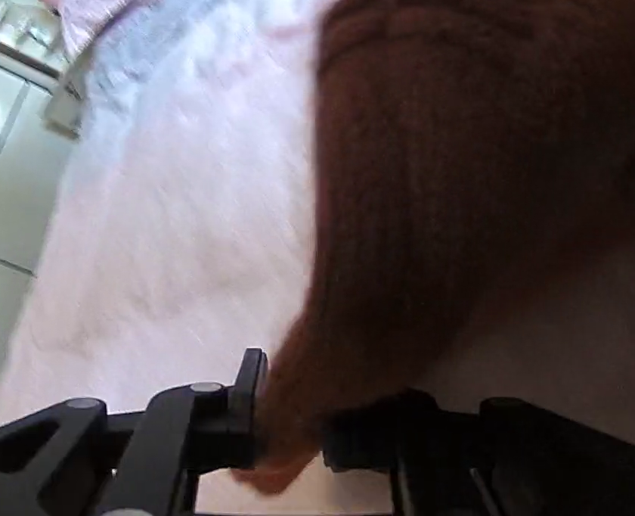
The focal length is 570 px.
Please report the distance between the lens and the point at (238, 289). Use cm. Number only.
45.6
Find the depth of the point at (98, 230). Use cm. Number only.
86.6
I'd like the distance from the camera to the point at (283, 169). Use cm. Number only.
47.2
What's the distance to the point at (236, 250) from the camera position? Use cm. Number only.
48.2
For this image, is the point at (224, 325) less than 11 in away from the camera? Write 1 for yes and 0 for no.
0
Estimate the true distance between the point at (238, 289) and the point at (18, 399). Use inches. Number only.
28.3
